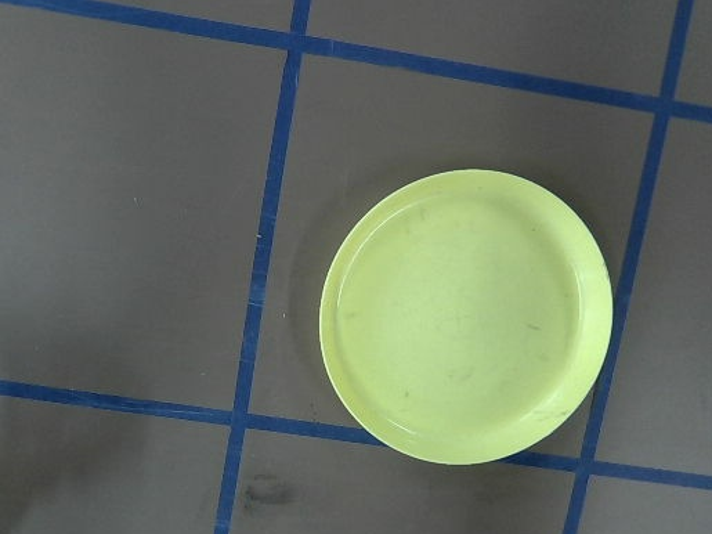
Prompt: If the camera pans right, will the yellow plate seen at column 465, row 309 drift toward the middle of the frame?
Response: Yes.

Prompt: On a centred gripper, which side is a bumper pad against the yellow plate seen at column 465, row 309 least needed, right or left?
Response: Left.

